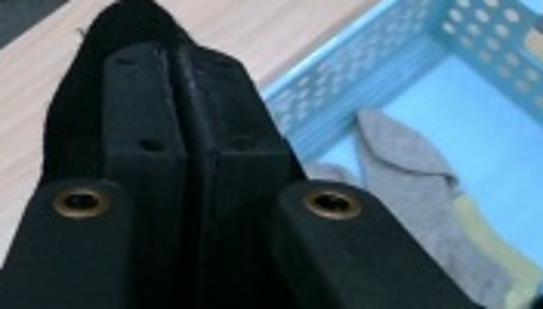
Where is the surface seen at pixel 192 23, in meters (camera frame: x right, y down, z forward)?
(-0.062, -0.103, 0.522)

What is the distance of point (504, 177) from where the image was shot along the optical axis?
477 mm

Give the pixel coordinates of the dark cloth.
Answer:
(124, 35)

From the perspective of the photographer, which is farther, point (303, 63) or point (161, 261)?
point (303, 63)

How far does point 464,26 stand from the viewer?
0.482 meters

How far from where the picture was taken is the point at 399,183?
46.3 cm

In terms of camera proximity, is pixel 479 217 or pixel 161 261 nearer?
pixel 161 261

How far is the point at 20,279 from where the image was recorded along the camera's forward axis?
0.061m

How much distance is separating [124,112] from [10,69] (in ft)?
1.496

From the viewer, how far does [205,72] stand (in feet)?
0.352

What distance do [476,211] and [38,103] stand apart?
0.313 meters

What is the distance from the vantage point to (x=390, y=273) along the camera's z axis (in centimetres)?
7.0

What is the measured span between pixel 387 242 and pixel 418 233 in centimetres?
37.7

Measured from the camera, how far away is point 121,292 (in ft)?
0.206

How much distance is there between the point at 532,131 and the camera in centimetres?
48.8

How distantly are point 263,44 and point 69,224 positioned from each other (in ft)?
1.491

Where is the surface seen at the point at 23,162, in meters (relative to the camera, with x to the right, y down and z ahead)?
(-0.184, 0.007, 0.475)
